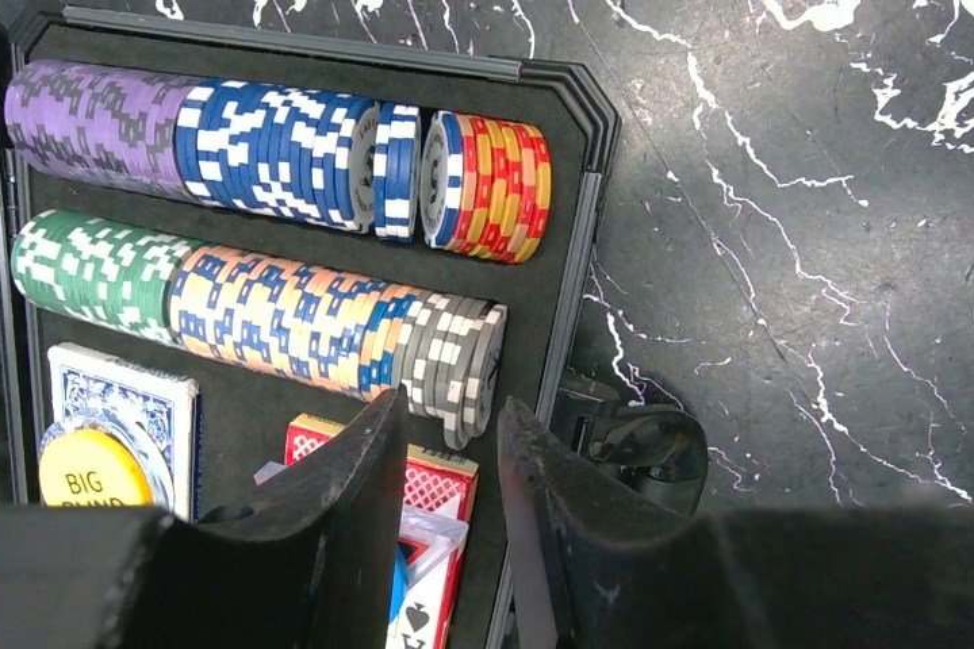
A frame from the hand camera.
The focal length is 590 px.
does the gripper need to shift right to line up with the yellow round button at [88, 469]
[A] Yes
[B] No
B
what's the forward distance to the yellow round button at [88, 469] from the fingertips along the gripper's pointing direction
14 mm.
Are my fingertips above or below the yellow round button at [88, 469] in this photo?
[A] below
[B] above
B
